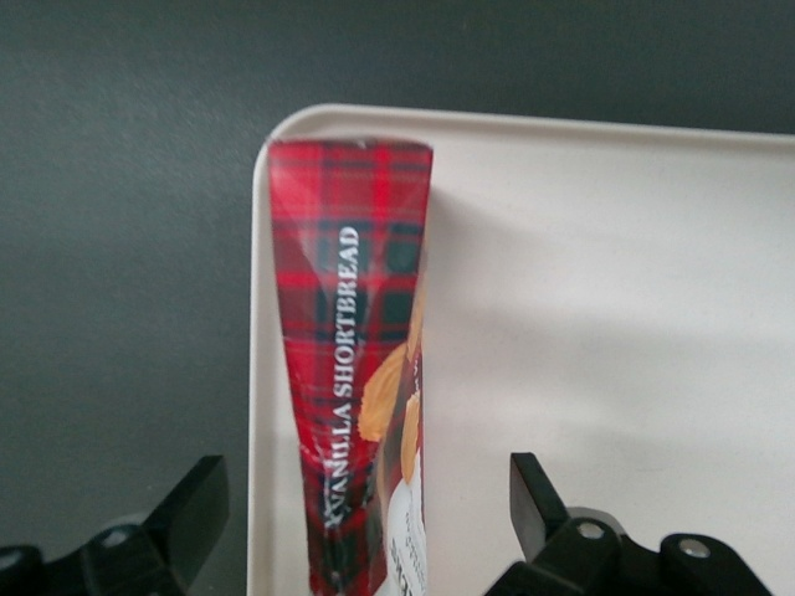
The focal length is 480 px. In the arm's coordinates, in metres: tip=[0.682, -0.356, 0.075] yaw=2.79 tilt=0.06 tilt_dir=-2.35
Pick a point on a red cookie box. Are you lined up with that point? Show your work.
Red cookie box: pixel (354, 371)
Where the gripper would land: (365, 458)
Offset right in the image ≈ 0.000 m
Offset up in the image ≈ 0.044 m
Image right, in the arm's axes = (cos(yaw), sin(yaw)) = (cos(2.79), sin(2.79)) = (-0.939, 0.344)
Image up, in the arm's axes = (-sin(yaw), cos(yaw)) = (-0.344, -0.939)
Move = offset right * image right + offset up * image up = 0.000 * (-0.939, 0.344) + 0.044 * (-0.344, -0.939) = (-0.015, -0.041) m
Target = tip + move = (0.682, -0.356) + (-0.015, -0.041) = (0.667, -0.397) m
Distance to move = sqrt((-0.015)^2 + (-0.041)^2) = 0.044 m
Lined up (within 0.02 m)? 0.044 >= 0.02, so no
